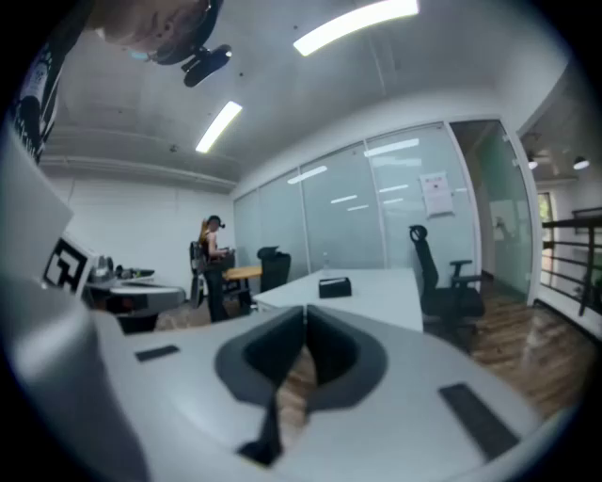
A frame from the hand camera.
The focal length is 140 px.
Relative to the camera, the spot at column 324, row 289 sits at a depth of 3 feet.
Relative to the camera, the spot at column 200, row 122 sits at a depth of 6 feet.
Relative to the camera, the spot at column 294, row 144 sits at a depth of 7 feet.
